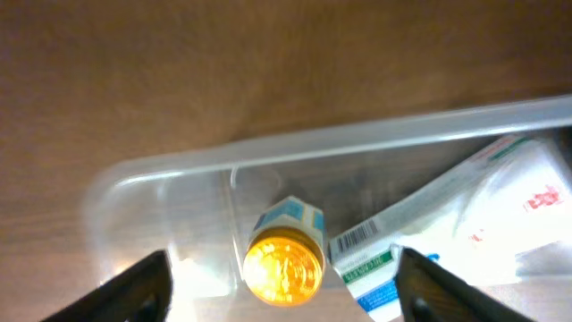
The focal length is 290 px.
The container at pixel column 181, row 202 is positioned to the gripper's left.
To be level with the container at pixel column 181, row 202, the gripper must still advance 3.8 in.
